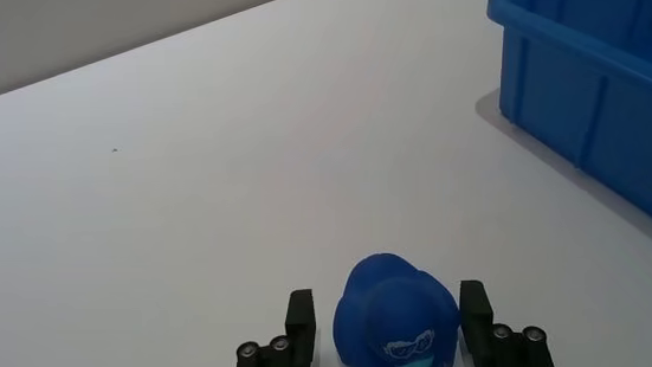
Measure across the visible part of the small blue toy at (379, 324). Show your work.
Real size ≈ 4.6 cm
Edges: (336, 307), (455, 354)
Size in pixels = sqrt((455 - 336)^2 + (354 - 307)^2) = 128 px
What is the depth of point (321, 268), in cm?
21.0
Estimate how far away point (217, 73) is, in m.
0.345
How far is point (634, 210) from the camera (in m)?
0.215
